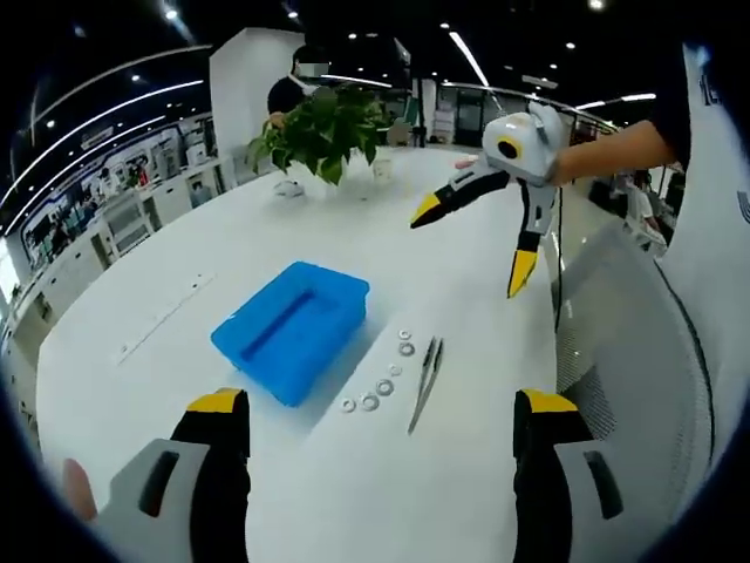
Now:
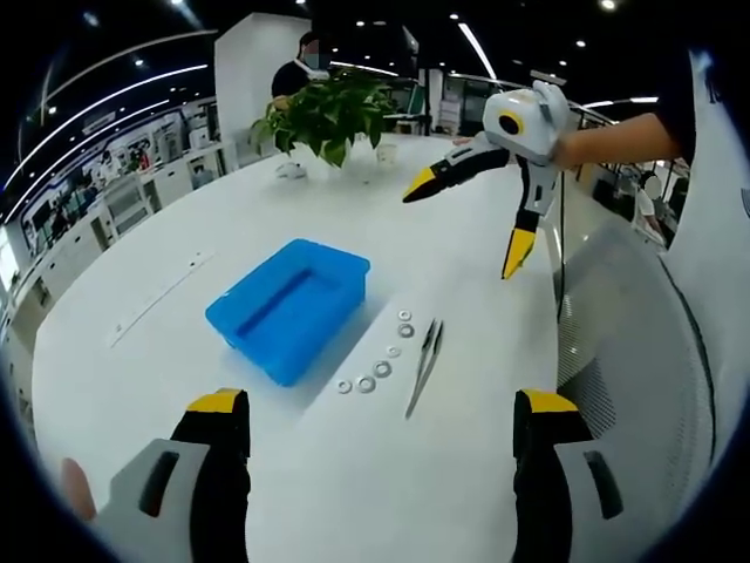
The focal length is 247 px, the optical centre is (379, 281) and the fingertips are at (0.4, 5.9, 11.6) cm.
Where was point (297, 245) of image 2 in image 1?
[297, 268]
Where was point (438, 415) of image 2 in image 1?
[441, 431]
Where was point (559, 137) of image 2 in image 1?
[555, 158]
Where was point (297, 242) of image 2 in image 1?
[297, 264]
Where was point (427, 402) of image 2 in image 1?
[429, 418]
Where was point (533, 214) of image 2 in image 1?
[535, 234]
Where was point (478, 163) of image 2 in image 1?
[480, 186]
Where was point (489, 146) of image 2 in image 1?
[489, 169]
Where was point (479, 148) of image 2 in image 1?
[481, 171]
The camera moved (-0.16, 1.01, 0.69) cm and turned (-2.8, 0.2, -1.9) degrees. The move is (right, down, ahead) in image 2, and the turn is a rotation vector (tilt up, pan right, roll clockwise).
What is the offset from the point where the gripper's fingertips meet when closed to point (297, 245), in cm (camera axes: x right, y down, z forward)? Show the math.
In image 1: (297, 268)
Lens distortion: small
Corrected for the turn = (297, 268) rotated by (2.8, -0.2, 1.9) degrees = (296, 253)
Parallax in y = 253 − 245 = 8 px, too small to triangulate
Depth ≈ 32.1 cm
Right of the camera ≈ -11.2 cm
Down from the camera ≈ -4.9 cm
Offset = (right, down, depth) − fingertips = (-11.2, -4.9, 32.1) − (0.4, 5.9, 11.6) = (-11.6, -10.8, 20.5) cm
Between the fingers? no
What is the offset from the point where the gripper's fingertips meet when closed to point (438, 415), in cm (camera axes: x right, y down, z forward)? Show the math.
In image 1: (441, 431)
Lens distortion: too large to triangulate
Depth ≈ 19.7 cm
Right of the camera ≈ 5.4 cm
Down from the camera ≈ 12.2 cm
Offset = (right, down, depth) − fingertips = (5.4, 12.2, 19.7) − (0.4, 5.9, 11.6) = (5.0, 6.3, 8.1) cm
Between the fingers? no
